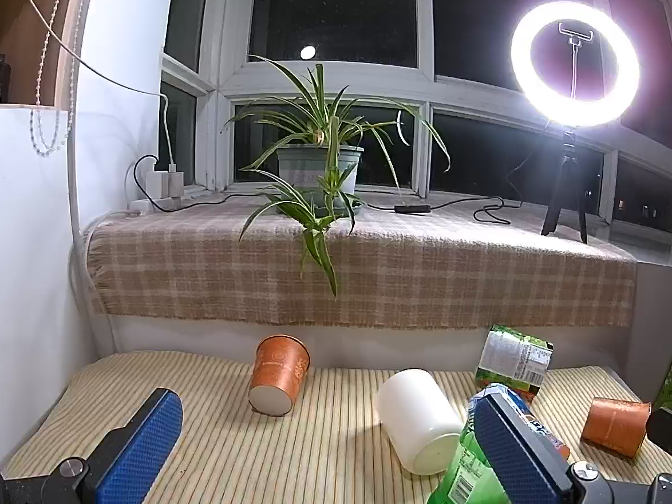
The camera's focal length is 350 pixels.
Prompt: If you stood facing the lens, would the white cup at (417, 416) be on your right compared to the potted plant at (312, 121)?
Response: no

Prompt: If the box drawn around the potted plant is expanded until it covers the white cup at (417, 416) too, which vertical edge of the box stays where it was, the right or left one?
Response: left

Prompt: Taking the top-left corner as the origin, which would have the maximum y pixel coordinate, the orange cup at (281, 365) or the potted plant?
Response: the orange cup

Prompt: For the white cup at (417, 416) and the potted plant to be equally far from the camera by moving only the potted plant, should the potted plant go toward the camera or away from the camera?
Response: toward the camera

